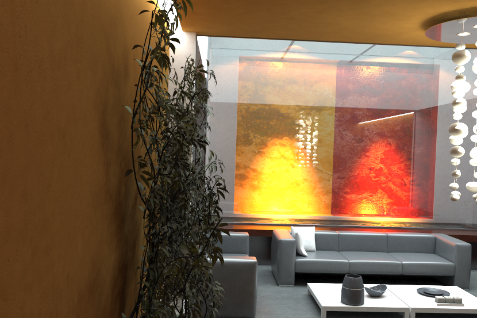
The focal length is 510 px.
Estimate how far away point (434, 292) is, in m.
6.37
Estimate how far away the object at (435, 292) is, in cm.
638.2
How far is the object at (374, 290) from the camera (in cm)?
619.1
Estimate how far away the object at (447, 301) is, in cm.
593.2
